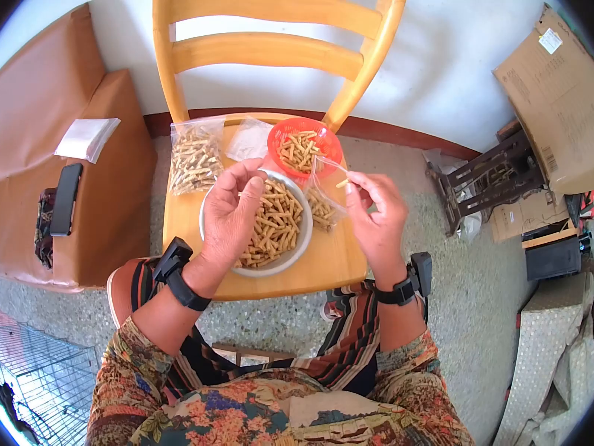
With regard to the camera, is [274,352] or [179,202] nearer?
[179,202]

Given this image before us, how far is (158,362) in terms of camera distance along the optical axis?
0.222 metres

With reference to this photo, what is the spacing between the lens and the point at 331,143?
50.7 centimetres

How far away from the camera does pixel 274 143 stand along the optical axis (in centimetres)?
48.1

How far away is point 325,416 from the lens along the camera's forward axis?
8.13 inches

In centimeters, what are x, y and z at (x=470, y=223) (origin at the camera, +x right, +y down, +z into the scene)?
(107.0, 0.0, 110.9)

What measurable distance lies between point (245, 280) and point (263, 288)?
3.8 centimetres

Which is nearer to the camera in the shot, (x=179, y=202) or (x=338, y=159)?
(x=179, y=202)

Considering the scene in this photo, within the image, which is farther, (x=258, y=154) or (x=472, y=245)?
(x=472, y=245)

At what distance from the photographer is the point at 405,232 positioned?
40.47 inches

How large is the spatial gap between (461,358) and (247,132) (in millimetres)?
1589

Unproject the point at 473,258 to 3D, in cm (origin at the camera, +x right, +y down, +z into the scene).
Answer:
(113.4, 22.1, 112.8)

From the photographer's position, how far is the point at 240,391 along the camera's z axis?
0.256 metres

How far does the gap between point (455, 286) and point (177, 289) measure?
1.339 metres

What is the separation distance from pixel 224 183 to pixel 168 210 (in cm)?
22.8

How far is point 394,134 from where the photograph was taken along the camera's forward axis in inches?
42.25

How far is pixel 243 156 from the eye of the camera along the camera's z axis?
483 millimetres

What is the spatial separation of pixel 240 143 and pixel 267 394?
19.55 inches

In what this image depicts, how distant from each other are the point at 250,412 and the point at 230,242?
217 millimetres

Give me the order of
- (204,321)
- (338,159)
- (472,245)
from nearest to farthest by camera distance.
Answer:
1. (338,159)
2. (204,321)
3. (472,245)

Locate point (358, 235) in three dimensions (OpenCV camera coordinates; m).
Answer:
(0.081, 0.016, 0.292)

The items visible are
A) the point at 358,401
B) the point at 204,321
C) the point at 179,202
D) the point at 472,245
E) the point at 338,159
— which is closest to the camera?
the point at 358,401

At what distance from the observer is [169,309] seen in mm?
236
